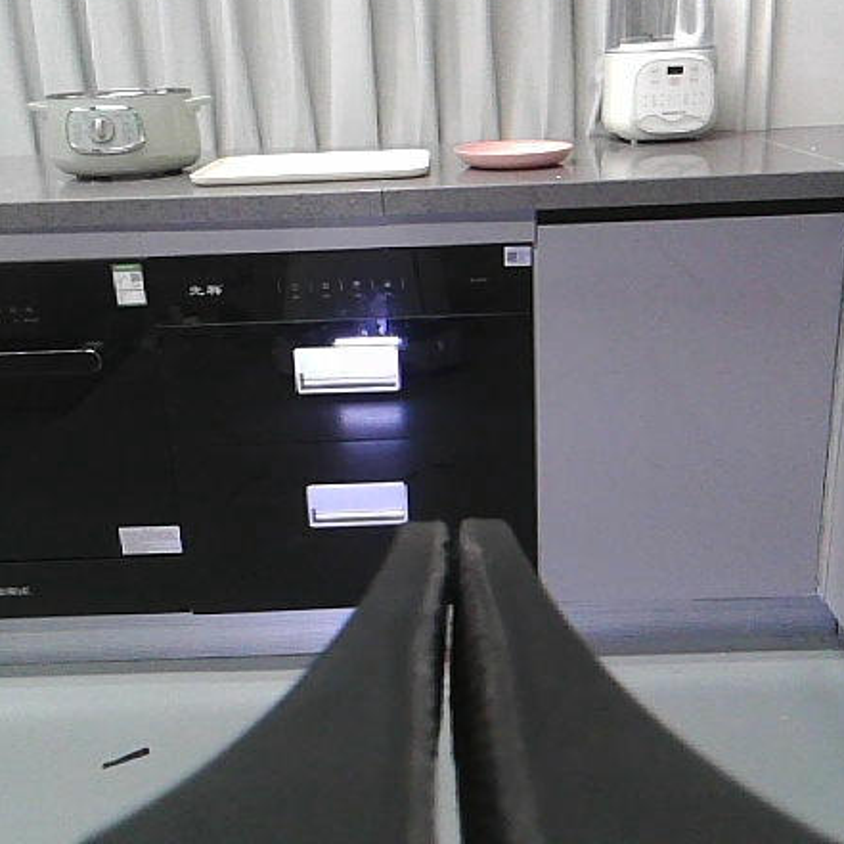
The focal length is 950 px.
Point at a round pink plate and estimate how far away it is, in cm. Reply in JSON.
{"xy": [496, 154], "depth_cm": 148.5}
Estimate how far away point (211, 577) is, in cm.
160.5
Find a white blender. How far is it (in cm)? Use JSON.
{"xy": [657, 96], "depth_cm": 173.1}
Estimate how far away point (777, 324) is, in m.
1.44
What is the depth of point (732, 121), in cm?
193.8
